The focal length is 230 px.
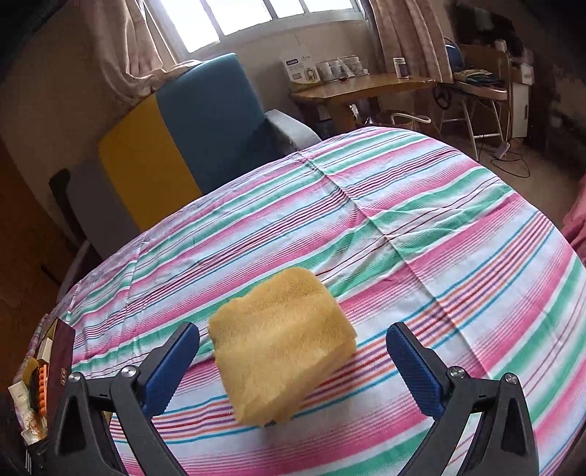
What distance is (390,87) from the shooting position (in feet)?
1.844

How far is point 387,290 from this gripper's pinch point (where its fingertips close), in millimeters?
81

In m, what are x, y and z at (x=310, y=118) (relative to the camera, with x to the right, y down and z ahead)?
(0.093, -0.720, 1.005)

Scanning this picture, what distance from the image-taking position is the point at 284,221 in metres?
0.263

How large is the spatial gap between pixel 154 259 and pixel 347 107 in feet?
2.369

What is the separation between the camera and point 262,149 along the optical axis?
2.690 feet

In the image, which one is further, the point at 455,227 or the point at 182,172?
the point at 182,172

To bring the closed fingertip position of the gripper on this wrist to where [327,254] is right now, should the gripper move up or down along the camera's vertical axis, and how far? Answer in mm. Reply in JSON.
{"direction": "up", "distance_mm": 39}

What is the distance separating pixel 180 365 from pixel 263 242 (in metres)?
0.178

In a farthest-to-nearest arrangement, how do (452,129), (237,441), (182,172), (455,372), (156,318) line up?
1. (452,129)
2. (182,172)
3. (156,318)
4. (237,441)
5. (455,372)

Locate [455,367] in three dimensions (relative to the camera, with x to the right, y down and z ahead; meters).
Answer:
(0.064, 0.043, 0.063)

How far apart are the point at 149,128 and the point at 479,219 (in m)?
1.056

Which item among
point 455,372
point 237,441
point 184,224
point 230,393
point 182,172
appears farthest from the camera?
point 182,172

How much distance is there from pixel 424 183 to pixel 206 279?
11.06 inches

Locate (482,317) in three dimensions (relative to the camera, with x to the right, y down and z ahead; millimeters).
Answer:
(138, 44, 116)

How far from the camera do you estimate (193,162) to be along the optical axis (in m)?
0.793

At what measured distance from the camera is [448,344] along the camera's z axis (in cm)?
11.8

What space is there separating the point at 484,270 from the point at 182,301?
0.306 m

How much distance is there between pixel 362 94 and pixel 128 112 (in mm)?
965

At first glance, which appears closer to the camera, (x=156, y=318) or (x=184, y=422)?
(x=184, y=422)

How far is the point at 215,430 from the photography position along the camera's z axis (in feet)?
0.418

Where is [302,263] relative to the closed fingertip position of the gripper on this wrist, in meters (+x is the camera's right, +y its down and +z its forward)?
(0.008, -0.031, 0.083)

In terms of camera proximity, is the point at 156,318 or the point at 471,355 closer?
the point at 471,355

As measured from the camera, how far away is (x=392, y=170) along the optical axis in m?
0.258

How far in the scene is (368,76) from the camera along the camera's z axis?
2.587 ft

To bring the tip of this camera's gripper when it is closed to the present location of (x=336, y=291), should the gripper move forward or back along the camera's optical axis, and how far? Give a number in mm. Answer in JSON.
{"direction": "forward", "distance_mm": 50}

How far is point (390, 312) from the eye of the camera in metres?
0.152
